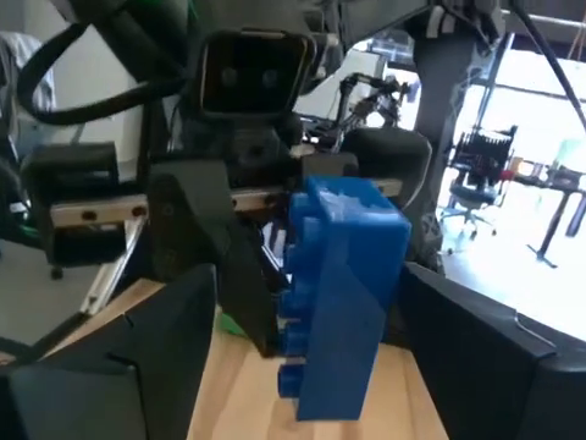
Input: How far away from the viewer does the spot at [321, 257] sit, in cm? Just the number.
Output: 9.7
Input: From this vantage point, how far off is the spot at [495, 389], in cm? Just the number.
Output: 7.0
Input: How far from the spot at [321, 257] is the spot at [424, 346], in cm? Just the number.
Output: 3.1
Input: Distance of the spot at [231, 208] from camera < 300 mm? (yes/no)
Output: Yes
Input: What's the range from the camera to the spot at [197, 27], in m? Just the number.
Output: 0.159
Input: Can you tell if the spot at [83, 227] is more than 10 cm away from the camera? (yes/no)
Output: Yes
